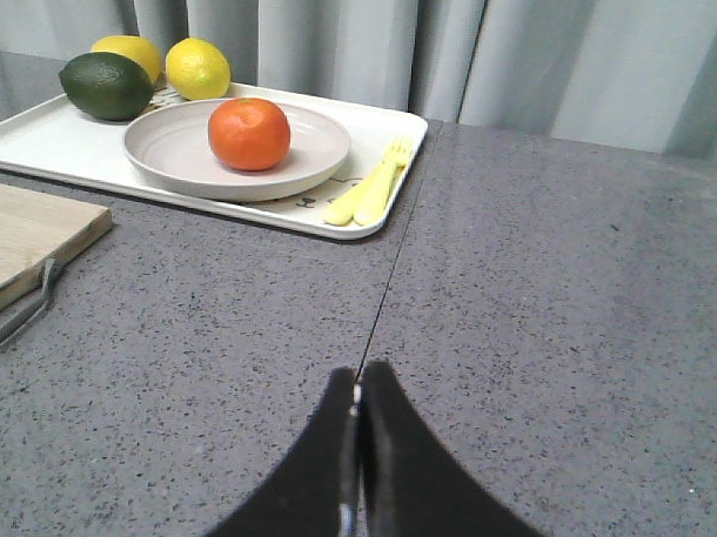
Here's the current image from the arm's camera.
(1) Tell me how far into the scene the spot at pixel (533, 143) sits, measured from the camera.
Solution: 610 mm
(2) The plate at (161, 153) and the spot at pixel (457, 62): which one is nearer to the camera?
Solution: The plate at (161, 153)
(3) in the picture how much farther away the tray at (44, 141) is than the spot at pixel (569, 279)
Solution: 130 mm
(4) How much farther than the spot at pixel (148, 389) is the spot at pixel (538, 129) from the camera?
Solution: 351 mm
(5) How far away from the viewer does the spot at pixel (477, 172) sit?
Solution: 545 mm
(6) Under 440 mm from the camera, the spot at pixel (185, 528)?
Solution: Yes
